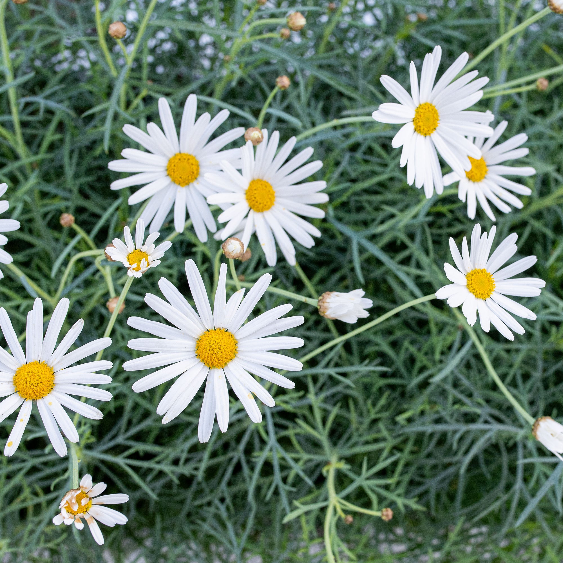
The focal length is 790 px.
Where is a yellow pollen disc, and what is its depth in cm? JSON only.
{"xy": [216, 348], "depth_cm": 24.2}
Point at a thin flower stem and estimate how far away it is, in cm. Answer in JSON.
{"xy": [492, 370], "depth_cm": 26.2}
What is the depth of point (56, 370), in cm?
24.2
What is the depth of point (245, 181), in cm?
26.7
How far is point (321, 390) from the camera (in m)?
0.339
